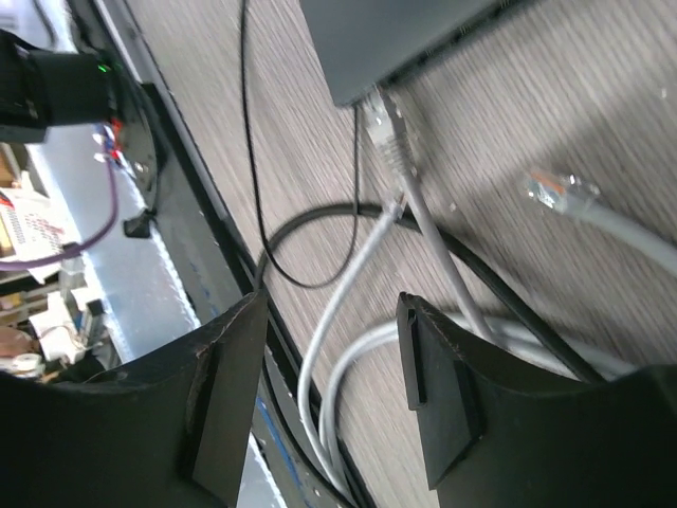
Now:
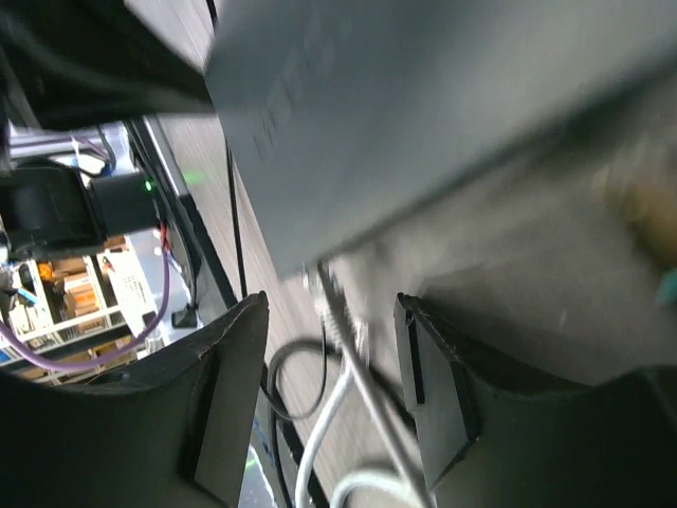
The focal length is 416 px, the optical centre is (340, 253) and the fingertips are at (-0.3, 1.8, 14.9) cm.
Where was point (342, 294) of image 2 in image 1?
[403, 122]
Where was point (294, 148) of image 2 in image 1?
out of view
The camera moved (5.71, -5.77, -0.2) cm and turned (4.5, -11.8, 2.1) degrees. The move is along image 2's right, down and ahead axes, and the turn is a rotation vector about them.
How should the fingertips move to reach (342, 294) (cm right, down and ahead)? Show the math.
Same point in image 1: (403, 122)
Lens distortion: small
Without the rotation = (403, 122) rotated by (-4.5, 11.8, -2.1) degrees = (488, 147)
Disparity in y = 147 - 294 = -147 px
Pixels from centre = 147 - 253 = -106 px
Depth = (focal length · move down - pixels from centre · move ahead) / disparity = (416 · (-5.77) - (-106) · (-0.2)) / (-147) = (-2400.32 - 21.2) / (-147) = -2421.52 / (-147) = 16.5 cm
Right of the camera = (x - centre x) · depth / focal length = (342 - 340) · 16.5 / 416 = 0.1 cm
Down from the camera = (y - centre y) · depth / focal length = (294 - 253) · 16.5 / 416 = 1.6 cm
Offset = (right, down, depth) - fingertips = (0.1, 1.6, 16.5) - (-0.3, 1.8, 14.9) = (0.4, -0.2, 1.6) cm
Between the fingers? maybe
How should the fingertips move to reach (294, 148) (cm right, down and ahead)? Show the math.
Same point in image 1: out of view, so can't triangulate
Estimated depth ≈ 13.4 cm
Right of the camera = (x - centre x) · depth / focal length = (294 - 340) · 13.4 / 416 = -1.5 cm
Down from the camera = (y - centre y) · depth / focal length = (148 - 253) · 13.4 / 416 = -3.4 cm
Offset = (right, down, depth) - fingertips = (-1.5, -3.4, 13.4) - (-0.3, 1.8, 14.9) = (-1.2, -5.2, -1.5) cm
Between the fingers? no
